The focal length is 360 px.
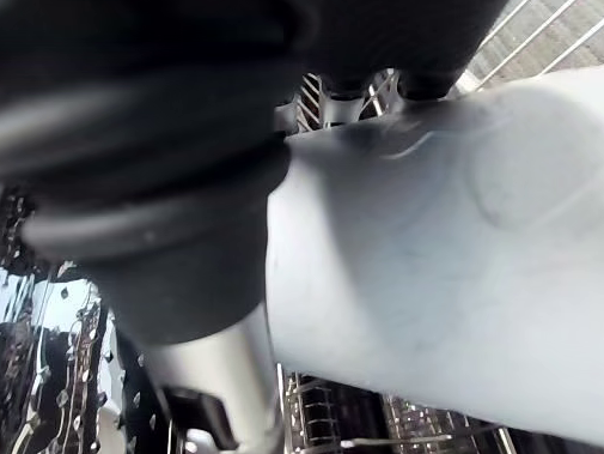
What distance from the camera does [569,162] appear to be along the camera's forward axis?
0.247 feet

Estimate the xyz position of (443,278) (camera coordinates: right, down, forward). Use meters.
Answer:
(0.030, 0.011, 0.081)

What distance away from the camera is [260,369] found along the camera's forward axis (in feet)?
0.224

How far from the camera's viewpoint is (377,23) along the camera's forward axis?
0.069 metres

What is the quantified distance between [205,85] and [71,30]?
1.5 centimetres

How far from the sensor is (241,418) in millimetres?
67

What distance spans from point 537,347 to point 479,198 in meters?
0.033

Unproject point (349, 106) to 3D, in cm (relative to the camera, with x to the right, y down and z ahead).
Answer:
(1.6, -4.0, 12.4)

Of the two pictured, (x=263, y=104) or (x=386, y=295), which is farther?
(x=386, y=295)

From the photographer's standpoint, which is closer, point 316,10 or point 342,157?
point 316,10

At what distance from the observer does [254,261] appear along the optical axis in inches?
2.36

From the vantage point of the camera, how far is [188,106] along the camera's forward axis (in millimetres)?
46

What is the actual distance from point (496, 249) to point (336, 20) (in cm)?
5.4

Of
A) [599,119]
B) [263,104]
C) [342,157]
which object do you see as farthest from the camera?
[342,157]

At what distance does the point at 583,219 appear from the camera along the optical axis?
0.241 feet

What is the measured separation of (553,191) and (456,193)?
0.017 meters

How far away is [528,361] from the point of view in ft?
0.252

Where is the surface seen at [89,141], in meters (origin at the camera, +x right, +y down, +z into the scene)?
(-0.026, -0.010, 0.044)

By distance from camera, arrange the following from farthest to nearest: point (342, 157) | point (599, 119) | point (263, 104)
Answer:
point (342, 157) > point (599, 119) > point (263, 104)

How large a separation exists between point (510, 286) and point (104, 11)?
82mm

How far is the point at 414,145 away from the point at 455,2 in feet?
0.096

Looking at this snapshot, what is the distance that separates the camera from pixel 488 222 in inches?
3.12

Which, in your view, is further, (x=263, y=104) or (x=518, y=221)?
(x=518, y=221)
